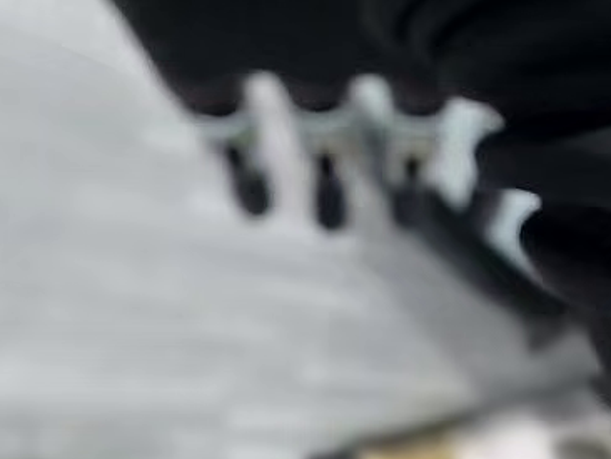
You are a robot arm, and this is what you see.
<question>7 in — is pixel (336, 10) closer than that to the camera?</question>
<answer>Yes</answer>
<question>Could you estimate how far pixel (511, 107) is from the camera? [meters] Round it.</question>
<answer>0.09</answer>
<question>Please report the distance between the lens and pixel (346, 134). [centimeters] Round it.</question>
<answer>16</answer>
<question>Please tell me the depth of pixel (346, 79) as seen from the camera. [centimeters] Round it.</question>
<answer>10</answer>
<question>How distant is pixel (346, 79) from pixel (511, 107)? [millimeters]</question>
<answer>30</answer>
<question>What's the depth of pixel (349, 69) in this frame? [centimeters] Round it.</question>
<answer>10</answer>
